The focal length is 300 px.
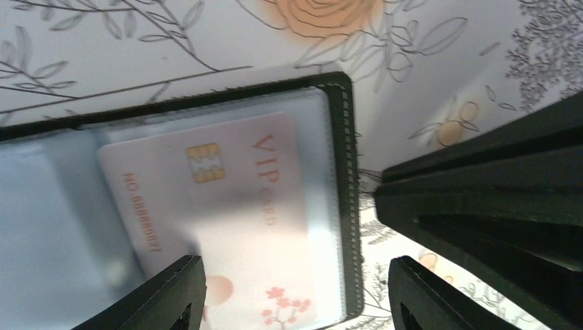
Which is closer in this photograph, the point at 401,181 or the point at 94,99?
the point at 94,99

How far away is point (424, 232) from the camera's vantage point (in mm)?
100

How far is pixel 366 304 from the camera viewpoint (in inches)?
5.32

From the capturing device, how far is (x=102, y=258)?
0.093 meters

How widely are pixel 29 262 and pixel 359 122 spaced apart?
11.3 cm

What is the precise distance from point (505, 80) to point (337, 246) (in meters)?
0.093

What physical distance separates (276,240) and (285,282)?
0.019m

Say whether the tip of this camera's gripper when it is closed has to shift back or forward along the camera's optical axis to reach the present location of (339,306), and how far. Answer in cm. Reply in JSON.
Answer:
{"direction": "forward", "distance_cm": 3.2}

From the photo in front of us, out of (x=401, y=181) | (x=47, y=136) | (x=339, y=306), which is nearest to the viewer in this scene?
(x=47, y=136)

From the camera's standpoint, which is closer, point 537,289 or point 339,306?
point 537,289

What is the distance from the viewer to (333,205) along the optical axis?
0.355 feet

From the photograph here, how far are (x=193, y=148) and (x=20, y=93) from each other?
0.045 metres

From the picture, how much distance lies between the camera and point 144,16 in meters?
0.078

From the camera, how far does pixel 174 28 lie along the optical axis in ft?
0.265

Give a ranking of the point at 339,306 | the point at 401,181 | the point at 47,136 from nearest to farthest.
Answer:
the point at 47,136
the point at 401,181
the point at 339,306

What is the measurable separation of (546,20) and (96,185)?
16.8 centimetres

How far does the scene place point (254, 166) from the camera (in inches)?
3.68

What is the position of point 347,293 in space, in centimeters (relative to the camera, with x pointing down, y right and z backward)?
(5.5, 2.3, -12.6)

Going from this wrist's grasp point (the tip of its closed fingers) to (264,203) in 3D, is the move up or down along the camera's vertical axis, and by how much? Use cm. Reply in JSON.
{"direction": "up", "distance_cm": 2.1}

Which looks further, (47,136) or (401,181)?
(401,181)

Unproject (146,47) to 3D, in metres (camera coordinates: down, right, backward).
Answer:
(-0.032, -0.040, -0.080)

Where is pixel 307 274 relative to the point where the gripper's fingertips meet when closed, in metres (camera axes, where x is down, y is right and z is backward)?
(0.008, 0.004, -0.018)

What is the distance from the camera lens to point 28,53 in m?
0.074

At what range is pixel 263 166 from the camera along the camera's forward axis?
0.094m

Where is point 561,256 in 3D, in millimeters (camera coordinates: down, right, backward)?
(30, 88, -97)

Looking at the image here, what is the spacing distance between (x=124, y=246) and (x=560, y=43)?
0.178 m

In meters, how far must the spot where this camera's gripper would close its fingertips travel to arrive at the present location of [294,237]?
0.014
